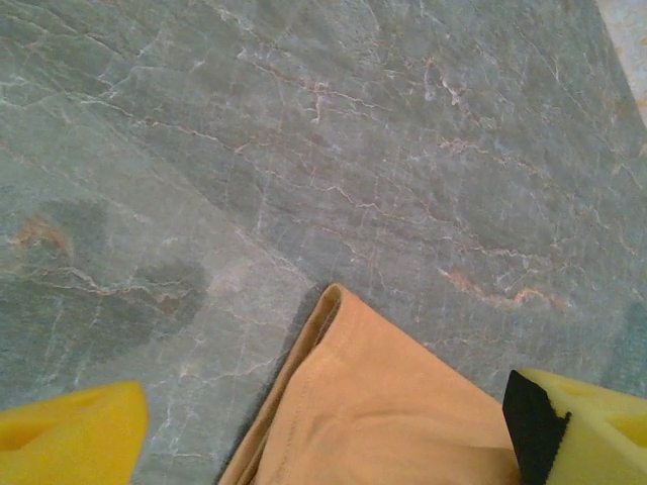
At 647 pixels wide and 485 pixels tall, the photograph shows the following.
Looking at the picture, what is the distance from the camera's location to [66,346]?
0.152 metres

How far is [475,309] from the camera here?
0.932 feet

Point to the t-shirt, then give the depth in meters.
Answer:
(384, 404), 0.240 meters

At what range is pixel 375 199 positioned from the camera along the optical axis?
23.1 cm

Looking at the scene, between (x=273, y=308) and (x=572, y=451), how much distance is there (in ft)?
0.477

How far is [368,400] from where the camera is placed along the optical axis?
0.233 m

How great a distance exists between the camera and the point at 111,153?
15.8cm

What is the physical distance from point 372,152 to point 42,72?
0.157 m

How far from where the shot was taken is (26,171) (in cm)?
14.3

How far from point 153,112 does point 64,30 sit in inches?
1.59

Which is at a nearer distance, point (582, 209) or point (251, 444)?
point (251, 444)

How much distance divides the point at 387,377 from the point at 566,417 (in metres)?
0.176

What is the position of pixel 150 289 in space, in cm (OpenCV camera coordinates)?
(-7.1, 1.9, 16.8)

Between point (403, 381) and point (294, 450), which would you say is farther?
point (403, 381)

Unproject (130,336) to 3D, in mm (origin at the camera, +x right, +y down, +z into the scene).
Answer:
(-78, 39, 164)

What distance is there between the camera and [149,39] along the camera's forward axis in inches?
6.45

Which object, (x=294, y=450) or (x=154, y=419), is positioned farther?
(x=294, y=450)

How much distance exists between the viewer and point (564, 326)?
1.156 ft
